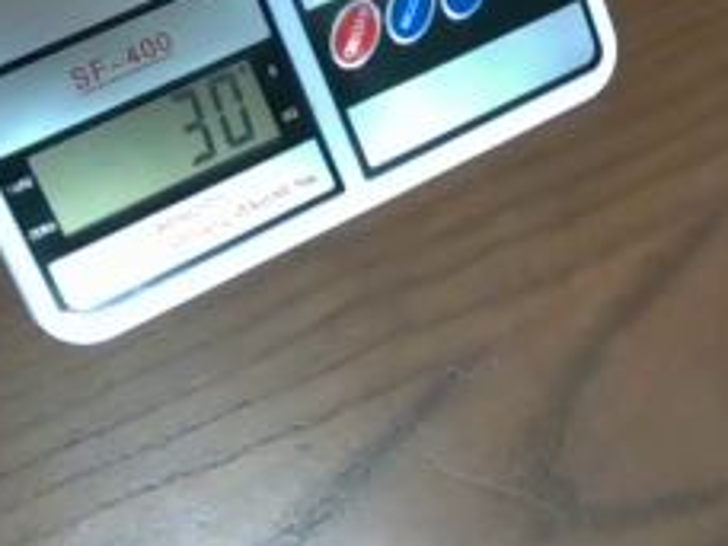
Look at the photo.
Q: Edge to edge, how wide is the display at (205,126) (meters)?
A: 0.019m wide.
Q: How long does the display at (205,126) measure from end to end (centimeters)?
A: About 5.0cm, I think.
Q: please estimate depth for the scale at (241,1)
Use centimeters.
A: Depth: 22.3cm.
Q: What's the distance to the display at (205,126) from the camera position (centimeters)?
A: Depth: 22.5cm.
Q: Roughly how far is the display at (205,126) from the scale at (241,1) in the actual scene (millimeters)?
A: It's about 28mm.
